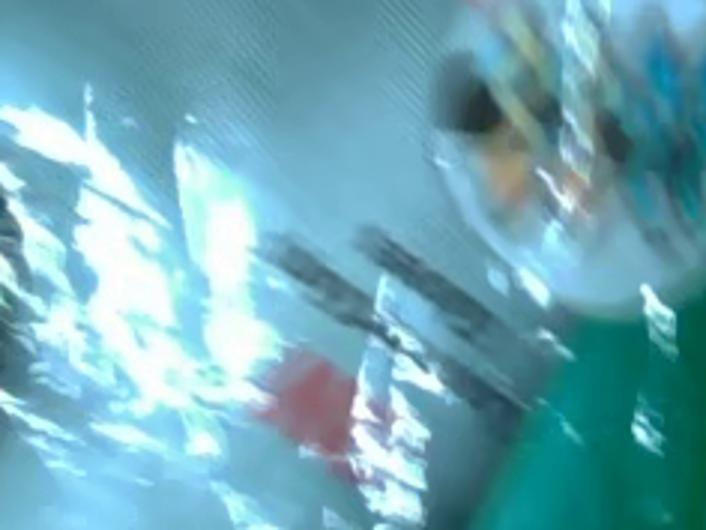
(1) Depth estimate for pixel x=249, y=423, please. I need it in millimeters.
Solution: It's roughly 100 millimeters from the lens.
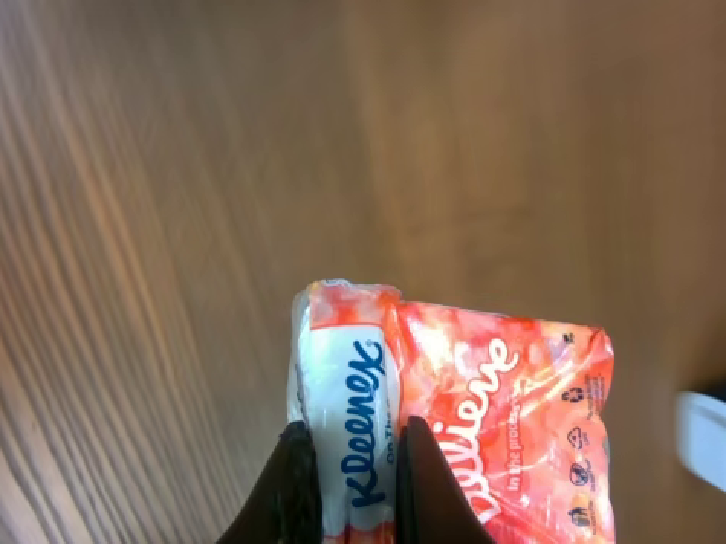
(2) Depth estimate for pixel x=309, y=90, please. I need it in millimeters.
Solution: It's roughly 271 millimeters from the lens.
